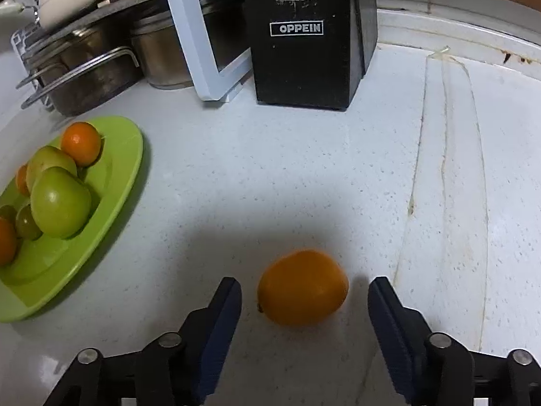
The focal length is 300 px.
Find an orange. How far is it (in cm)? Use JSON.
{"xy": [301, 288], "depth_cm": 11.1}
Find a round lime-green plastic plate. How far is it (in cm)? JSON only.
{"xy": [117, 166], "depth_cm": 19.6}
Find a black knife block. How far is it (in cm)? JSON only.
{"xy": [317, 53], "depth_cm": 19.9}
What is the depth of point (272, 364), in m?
0.116
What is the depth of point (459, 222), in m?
0.153
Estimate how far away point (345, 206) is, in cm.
16.9
